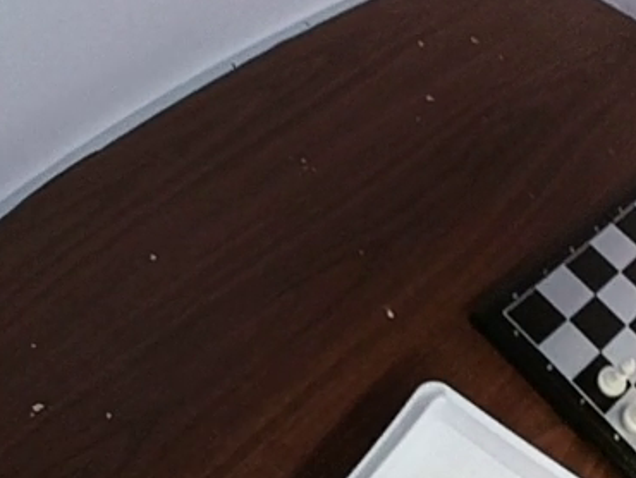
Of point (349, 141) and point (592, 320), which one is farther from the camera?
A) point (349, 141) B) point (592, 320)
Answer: A
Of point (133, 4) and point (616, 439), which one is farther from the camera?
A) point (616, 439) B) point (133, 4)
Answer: B
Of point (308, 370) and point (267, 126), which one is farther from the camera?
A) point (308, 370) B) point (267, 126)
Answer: B
